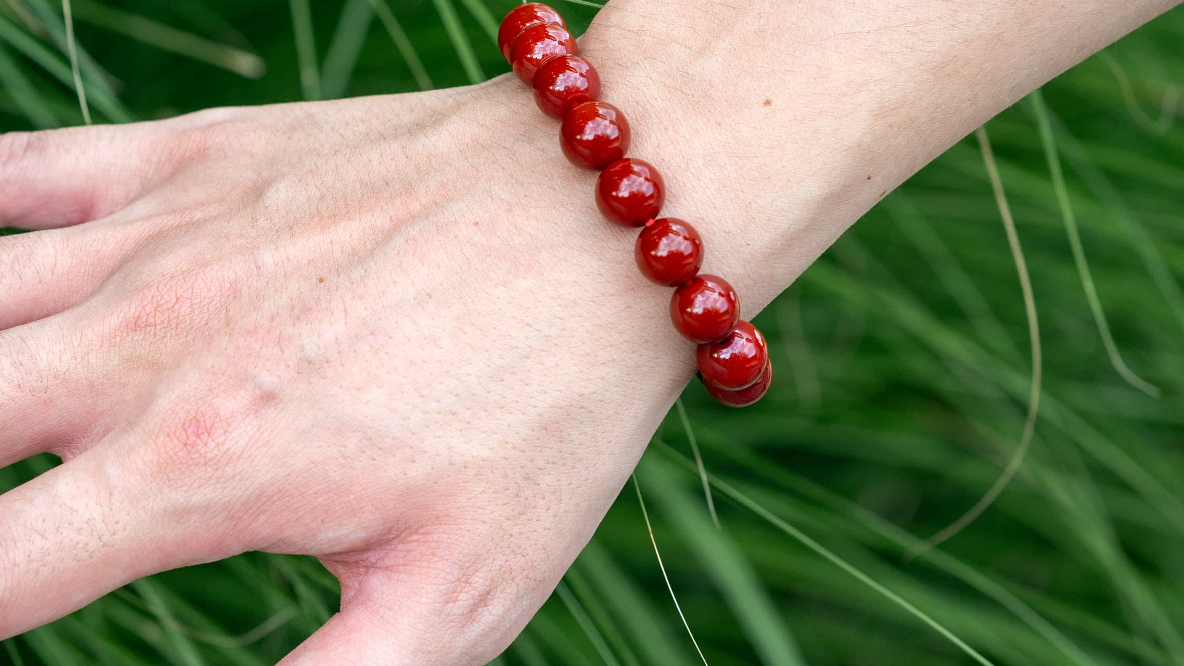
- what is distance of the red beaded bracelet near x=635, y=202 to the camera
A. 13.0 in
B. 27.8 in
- A.
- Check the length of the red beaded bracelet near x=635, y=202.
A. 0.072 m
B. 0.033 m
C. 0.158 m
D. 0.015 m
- A.
